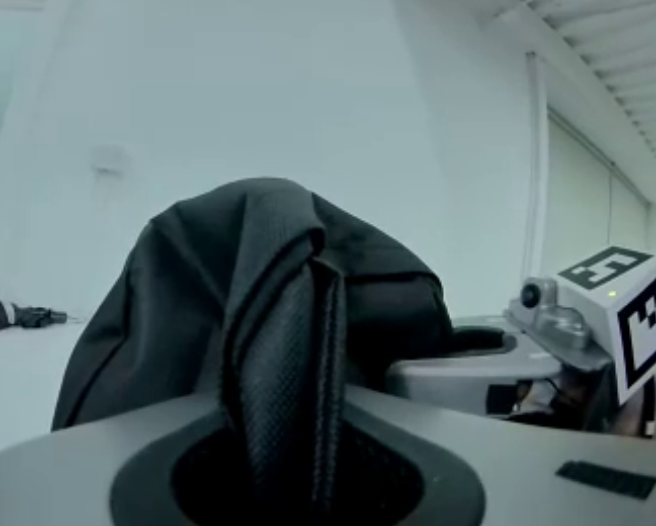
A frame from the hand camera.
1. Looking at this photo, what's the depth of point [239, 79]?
Roughly 0.87 meters from the viewpoint.
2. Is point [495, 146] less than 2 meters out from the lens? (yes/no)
yes
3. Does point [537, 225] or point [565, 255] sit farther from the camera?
Farther: point [565, 255]
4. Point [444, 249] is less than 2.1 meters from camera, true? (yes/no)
yes
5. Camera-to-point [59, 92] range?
About 0.63 meters from the camera.
